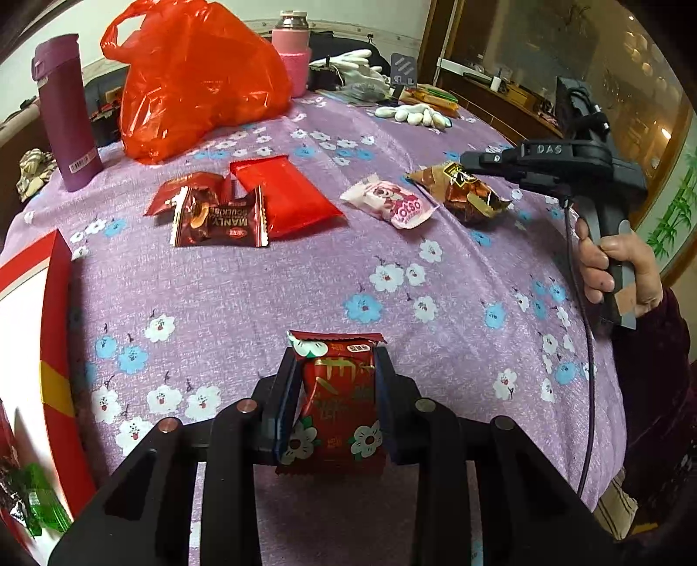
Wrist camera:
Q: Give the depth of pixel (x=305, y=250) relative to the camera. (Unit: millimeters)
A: Approx. 189 millimeters.
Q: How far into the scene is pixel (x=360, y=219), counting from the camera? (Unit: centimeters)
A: Approx. 21.8 centimeters.
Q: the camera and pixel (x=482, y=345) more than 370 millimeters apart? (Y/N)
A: N.
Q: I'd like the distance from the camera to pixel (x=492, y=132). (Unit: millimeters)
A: Approx. 445 millimeters.
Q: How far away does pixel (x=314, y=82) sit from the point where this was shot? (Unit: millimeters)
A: Approx. 451 millimeters.
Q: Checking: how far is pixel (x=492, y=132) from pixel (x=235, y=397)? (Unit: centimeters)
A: Approx. 64.5 centimeters.
